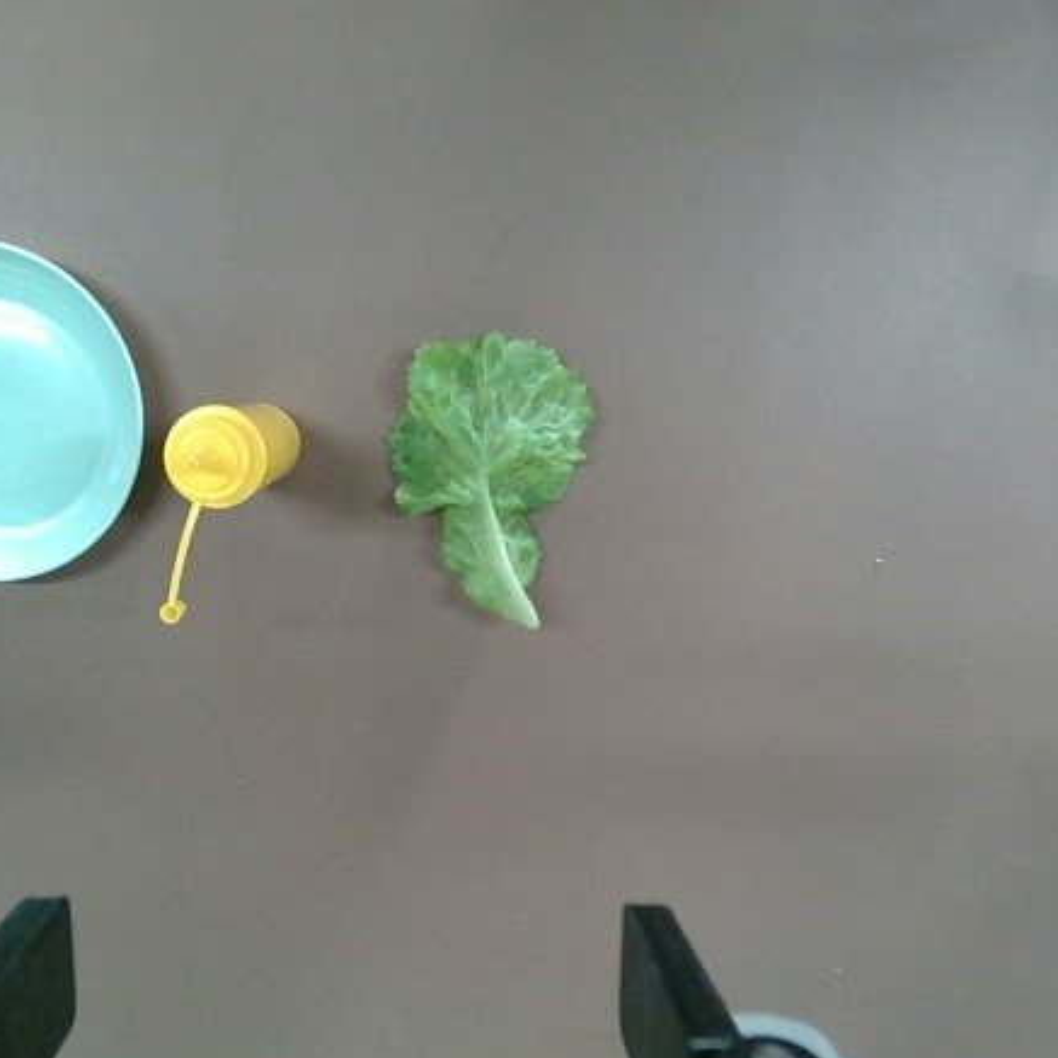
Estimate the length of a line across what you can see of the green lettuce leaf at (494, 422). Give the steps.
Actual span ≈ 14.2 cm
Edge pixels: (453, 572), (517, 339)
Span in the image = √((517 - 453)² + (572 - 339)²) = 242 px
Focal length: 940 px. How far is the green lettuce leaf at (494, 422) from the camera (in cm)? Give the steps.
Depth = focal length · actual span / span in the image = 940 · 14.2 / 242 = 55.2 cm
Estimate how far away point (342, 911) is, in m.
0.635
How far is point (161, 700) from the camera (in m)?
0.609
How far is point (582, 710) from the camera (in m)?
0.600
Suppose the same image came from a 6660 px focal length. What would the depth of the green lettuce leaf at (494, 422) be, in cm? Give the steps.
Depth = focal length · actual span / span in the image = 6660 · 14.2 / 242 = 390.8 cm
